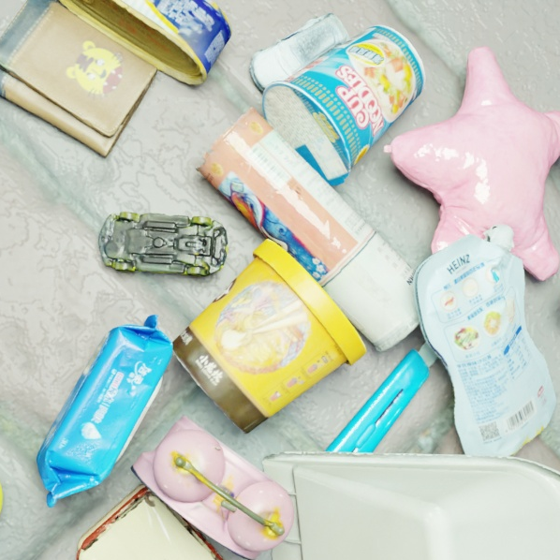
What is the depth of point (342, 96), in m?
0.652
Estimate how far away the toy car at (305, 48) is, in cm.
72.4
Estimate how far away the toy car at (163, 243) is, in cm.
70.0
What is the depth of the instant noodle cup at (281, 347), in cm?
67.1
